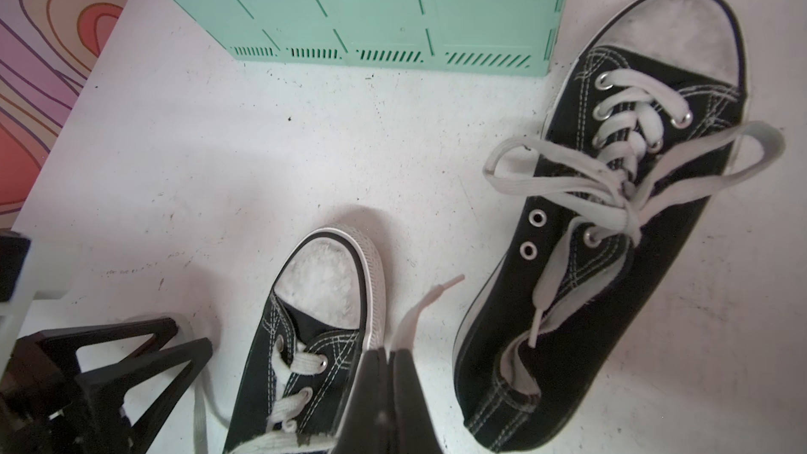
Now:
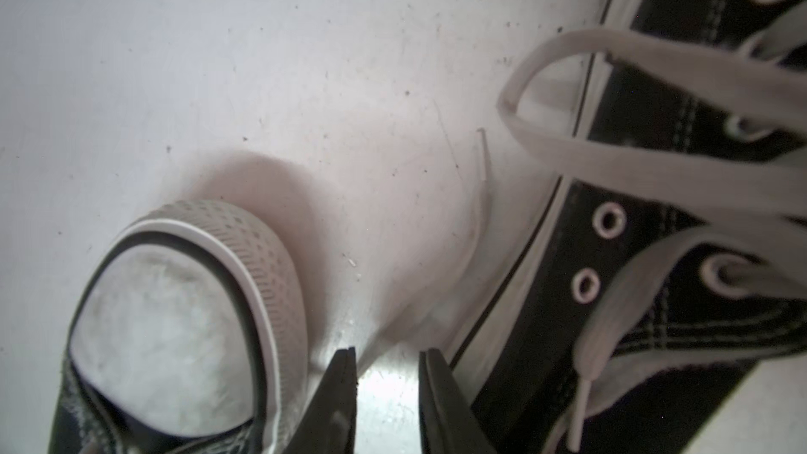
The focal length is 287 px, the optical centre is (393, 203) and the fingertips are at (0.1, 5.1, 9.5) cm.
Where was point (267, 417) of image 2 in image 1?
[366, 332]
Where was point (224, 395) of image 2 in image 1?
[348, 309]
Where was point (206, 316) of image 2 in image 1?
[344, 268]
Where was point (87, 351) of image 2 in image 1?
[286, 289]
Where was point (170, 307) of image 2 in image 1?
[329, 263]
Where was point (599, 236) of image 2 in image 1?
[533, 225]
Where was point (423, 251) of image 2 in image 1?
[454, 257]
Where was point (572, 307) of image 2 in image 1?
[523, 262]
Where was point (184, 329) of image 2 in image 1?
[334, 273]
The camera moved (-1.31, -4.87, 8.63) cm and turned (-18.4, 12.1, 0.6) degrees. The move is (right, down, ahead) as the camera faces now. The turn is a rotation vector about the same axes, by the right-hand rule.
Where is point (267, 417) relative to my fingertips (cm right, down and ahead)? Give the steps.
Match in image 1: (366, 332)
Lens distortion: small
Without the rotation = (366, 332) rotated by (18.4, -12.1, -0.6) degrees = (308, 235)
Parallax in y = 235 - 417 = -182 px
Pixels from centre = 235 - 203 = 32 px
Depth = (focal length * move down - pixels from centre * move ahead) / parallax = (287 * (-4.87) - 32 * 8.63) / (-182) = (-1397.69 - 276.16) / (-182) = -1673.85 / (-182) = 9.2 cm
Right of the camera: about -4.0 cm
Down from the camera: about 6.4 cm
From the fingertips = (right, down, depth) - fingertips = (-4.0, 6.4, 9.2) - (0.1, 5.1, 9.5) = (-4.1, 1.3, -0.3) cm
If I closed now, would that point be between the fingertips? maybe
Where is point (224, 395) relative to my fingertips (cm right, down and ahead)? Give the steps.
Match in image 1: (348, 309)
Lens distortion: small
Without the rotation = (348, 309) rotated by (18.4, -12.1, -0.6) degrees = (288, 216)
Parallax in y = 216 - 395 = -179 px
Pixels from centre = 216 - 203 = 13 px
Depth = (focal length * move down - pixels from centre * move ahead) / parallax = (287 * (-4.87) - 13 * 8.63) / (-179) = (-1397.69 - 112.19) / (-179) = -1509.88 / (-179) = 8.4 cm
Right of the camera: about -5.0 cm
Down from the camera: about 5.3 cm
From the fingertips = (right, down, depth) - fingertips = (-5.0, 5.3, 8.4) - (0.1, 5.1, 9.5) = (-5.1, 0.2, -1.1) cm
If I closed now, would that point be between the fingertips? no
